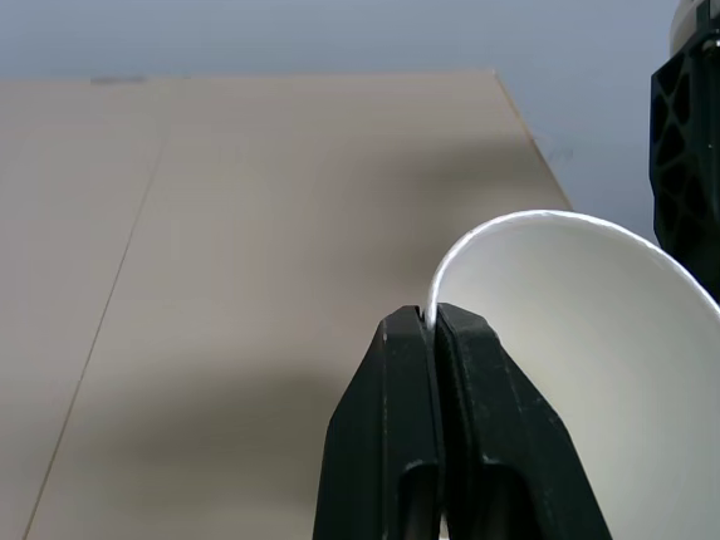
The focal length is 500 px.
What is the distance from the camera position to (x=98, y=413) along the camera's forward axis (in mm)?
315

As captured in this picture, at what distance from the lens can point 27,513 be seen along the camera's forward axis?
0.895 ft

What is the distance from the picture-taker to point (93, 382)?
0.33 metres

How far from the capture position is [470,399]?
2.51 inches

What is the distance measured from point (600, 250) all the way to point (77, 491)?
12.03 inches

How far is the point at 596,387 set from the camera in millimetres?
125

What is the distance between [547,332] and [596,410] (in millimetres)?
23

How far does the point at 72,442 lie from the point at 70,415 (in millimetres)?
21

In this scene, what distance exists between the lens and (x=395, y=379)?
68 mm

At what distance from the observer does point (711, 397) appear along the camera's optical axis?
0.10 m

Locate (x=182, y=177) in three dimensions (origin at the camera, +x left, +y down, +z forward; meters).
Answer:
(0.172, -0.090, 0.486)

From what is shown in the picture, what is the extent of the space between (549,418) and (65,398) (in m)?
0.34

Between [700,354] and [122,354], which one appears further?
[122,354]

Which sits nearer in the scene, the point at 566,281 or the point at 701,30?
the point at 566,281

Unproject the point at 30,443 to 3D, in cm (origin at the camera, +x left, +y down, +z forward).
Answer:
(20.1, 10.7, 30.0)

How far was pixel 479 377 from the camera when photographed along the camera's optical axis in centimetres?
6.7

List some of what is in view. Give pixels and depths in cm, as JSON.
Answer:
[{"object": "held cup", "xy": [597, 368], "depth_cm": 12.5}]
